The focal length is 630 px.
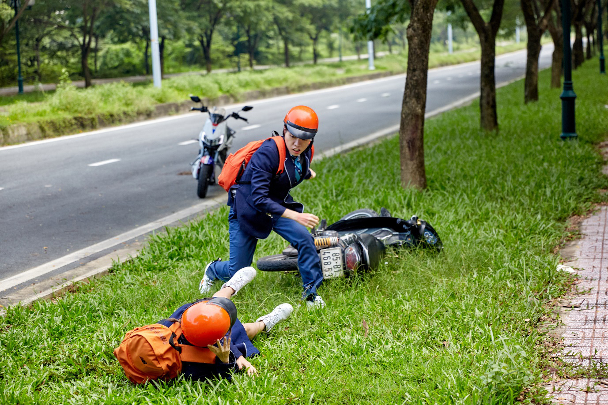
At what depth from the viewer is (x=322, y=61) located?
2034 inches

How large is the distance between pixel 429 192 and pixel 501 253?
2.03 metres

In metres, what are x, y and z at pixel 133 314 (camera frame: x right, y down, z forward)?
(-1.18, 0.78, 4.34)

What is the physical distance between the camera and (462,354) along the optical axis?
3.52m

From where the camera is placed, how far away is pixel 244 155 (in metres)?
4.30

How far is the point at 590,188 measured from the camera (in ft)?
23.3

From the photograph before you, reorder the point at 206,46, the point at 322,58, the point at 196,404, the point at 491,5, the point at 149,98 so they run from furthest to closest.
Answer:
the point at 322,58 → the point at 206,46 → the point at 491,5 → the point at 149,98 → the point at 196,404

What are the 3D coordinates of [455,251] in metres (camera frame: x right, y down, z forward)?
(1.26, 0.41, 5.20)

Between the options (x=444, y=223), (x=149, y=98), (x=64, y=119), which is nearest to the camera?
(x=444, y=223)

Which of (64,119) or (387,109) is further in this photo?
(387,109)

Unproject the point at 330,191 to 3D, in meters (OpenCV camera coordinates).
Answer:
(0.31, -0.13, 7.32)

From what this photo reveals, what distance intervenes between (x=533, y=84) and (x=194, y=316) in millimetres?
14295

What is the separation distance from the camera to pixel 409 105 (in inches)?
281

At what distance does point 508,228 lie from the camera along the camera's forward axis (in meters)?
5.79

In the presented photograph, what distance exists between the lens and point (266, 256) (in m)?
5.21

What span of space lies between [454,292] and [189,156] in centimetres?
765

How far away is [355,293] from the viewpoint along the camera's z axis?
14.9 ft

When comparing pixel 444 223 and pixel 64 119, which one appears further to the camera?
pixel 64 119

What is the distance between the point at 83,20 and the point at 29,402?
25.2m

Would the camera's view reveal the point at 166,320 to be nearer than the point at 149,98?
Yes

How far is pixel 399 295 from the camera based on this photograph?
4398mm

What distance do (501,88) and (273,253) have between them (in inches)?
742

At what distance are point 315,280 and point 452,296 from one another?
0.96 meters
